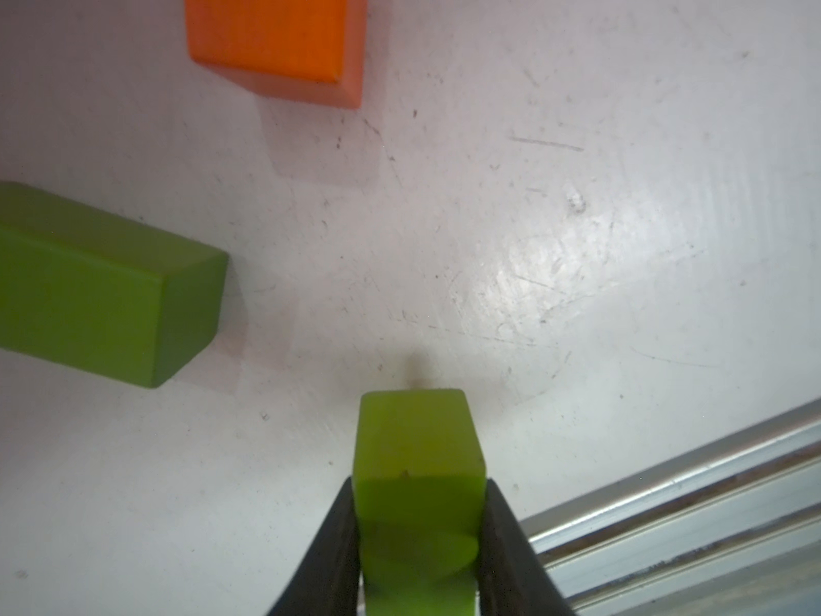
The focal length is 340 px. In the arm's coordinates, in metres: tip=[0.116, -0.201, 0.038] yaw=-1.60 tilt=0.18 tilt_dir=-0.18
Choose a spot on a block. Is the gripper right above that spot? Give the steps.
Block: pixel (418, 442)
Spot straight below the gripper: (414, 497)
Offset right in the image ≈ 0.001 m
Offset up in the image ≈ 0.023 m
Image right, in the arm's axes = (cos(yaw), sin(yaw)) = (cos(-1.60), sin(-1.60)) = (-0.029, -1.000)
Image up, in the arm's axes = (-sin(yaw), cos(yaw)) = (1.000, -0.029)
Move = offset right × image right + offset up × image up = 0.001 × (-0.029, -1.000) + 0.023 × (1.000, -0.029) = (0.023, -0.002) m
Target = tip + move = (0.116, -0.201) + (0.023, -0.002) = (0.139, -0.203) m
Distance to move = √(0.023² + (-0.002)²) = 0.023 m
Lined up (within 0.02 m)? 0.023 ≥ 0.02, so no
